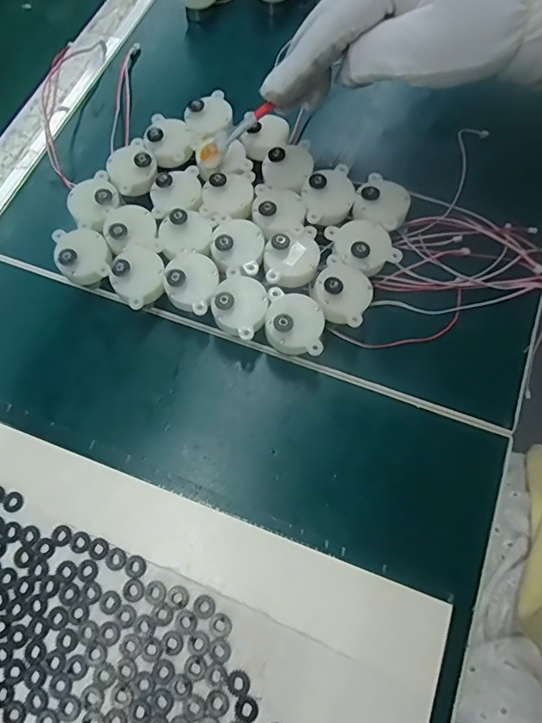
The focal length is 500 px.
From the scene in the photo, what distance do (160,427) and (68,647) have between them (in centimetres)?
11.5

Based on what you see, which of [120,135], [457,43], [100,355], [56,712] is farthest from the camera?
[120,135]

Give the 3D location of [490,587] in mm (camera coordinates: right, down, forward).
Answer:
(152, 158, 359)

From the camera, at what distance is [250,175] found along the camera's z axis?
31.8 centimetres

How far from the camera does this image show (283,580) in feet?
0.802

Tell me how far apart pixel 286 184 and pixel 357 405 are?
5.63 inches

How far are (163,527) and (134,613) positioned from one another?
4.2 cm

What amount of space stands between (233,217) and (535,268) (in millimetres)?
183

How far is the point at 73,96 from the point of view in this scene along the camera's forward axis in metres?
0.379

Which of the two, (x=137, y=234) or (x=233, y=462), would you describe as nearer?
(x=233, y=462)

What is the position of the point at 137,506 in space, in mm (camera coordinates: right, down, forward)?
(-71, 77, 257)

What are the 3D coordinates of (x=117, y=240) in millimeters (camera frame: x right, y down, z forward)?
(-92, -72, 293)

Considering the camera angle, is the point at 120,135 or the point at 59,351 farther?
the point at 120,135

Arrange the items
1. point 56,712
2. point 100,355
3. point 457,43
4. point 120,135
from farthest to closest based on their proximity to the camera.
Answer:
point 120,135
point 100,355
point 457,43
point 56,712

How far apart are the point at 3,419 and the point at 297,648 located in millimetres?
199

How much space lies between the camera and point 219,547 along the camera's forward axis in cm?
25.0

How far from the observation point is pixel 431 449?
10.84 inches

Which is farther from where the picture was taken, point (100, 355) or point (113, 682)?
point (100, 355)

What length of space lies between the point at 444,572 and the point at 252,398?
0.426ft

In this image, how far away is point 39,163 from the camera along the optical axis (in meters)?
0.350

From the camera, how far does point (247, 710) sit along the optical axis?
21.9 cm

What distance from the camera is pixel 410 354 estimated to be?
0.296 meters

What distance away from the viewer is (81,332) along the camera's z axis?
0.975ft
